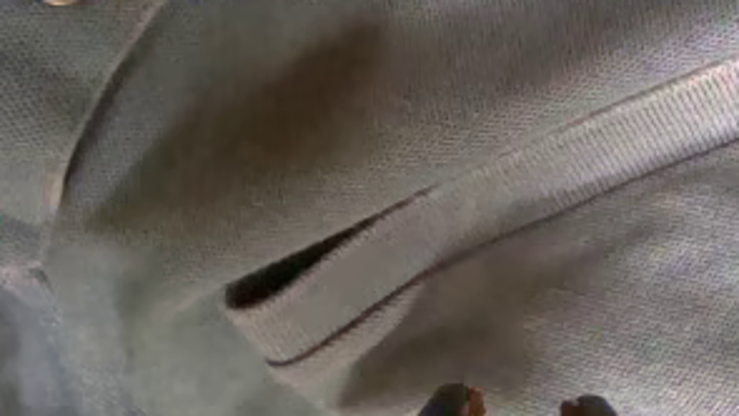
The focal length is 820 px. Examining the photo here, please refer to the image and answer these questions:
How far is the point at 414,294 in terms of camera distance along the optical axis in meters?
0.190

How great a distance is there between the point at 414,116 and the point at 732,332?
0.088 m

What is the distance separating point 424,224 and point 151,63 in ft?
0.209

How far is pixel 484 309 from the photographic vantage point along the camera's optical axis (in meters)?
0.186

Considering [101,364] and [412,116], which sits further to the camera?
[101,364]

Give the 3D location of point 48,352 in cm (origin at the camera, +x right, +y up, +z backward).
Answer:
(-7.5, -3.4, -21.6)

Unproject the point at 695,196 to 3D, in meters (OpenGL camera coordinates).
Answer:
(0.071, 0.002, -0.169)

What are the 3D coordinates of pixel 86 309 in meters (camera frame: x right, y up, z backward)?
(-0.061, -0.022, -0.199)

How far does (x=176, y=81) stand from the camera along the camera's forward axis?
17.0 centimetres

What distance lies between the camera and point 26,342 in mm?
216

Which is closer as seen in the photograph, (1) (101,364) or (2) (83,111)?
(2) (83,111)

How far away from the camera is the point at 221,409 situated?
214mm

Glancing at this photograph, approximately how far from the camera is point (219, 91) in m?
0.171

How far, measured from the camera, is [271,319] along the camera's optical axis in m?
0.191

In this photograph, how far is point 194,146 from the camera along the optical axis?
17.5 centimetres

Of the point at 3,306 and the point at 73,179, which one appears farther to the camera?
the point at 3,306

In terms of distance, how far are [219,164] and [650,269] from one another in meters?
0.094

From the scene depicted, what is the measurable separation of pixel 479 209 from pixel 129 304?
81mm

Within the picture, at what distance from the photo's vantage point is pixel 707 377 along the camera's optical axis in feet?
0.586

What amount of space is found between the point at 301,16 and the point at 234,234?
0.156ft
